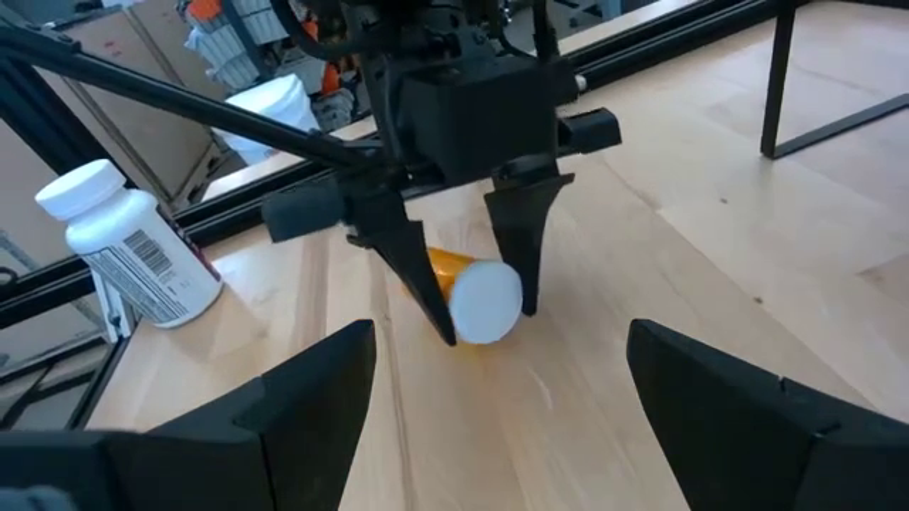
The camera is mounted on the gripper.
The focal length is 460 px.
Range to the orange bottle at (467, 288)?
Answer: Maybe 9.3 inches.
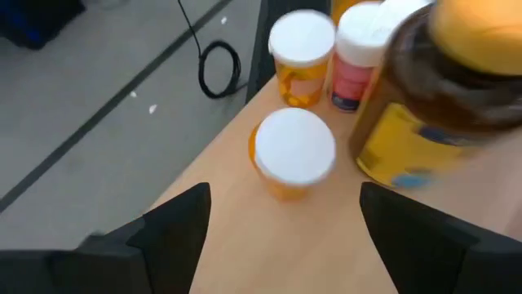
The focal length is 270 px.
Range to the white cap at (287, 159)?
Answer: Maybe 5.6 inches.
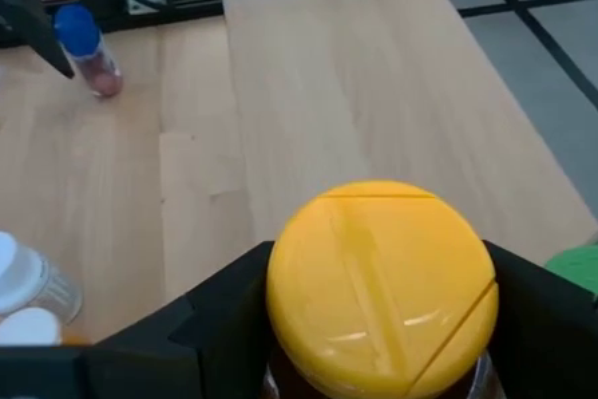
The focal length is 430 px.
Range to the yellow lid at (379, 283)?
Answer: Maybe 3.2 inches.
